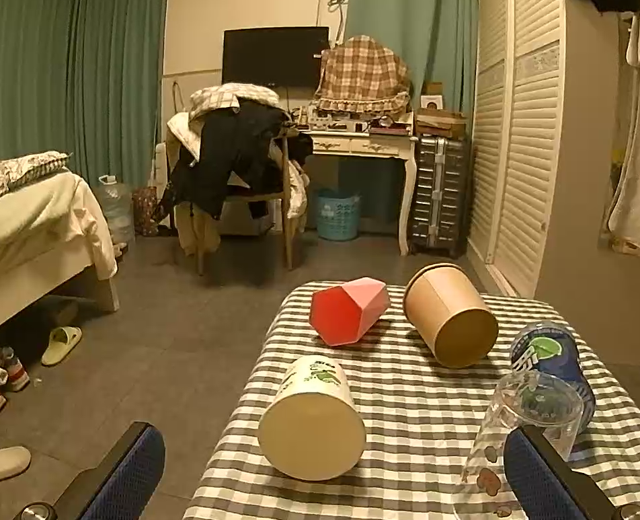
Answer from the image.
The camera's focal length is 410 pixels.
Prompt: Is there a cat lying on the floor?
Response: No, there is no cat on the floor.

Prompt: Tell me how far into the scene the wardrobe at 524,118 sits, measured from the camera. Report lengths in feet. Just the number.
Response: 5.3

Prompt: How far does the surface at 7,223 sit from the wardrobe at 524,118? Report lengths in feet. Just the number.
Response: 6.5

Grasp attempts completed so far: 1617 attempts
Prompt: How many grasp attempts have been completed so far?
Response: 1617 attempts

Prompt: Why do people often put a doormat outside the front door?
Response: It lets people wipe dirt off their shoes before going inside.

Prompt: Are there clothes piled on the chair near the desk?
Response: Yes, clothes are piled over the chair.

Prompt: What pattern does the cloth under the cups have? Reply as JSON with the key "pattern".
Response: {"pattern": "checkered"}

